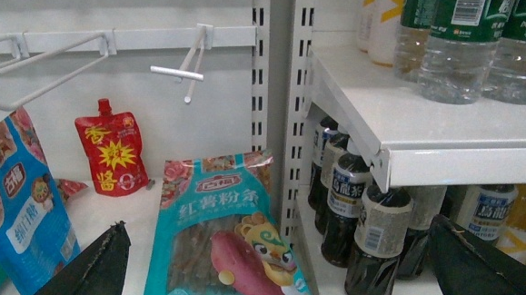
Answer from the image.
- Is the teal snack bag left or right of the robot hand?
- Left, judging by the image.
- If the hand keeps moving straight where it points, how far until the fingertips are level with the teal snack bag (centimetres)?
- Looks like 24.1 cm.
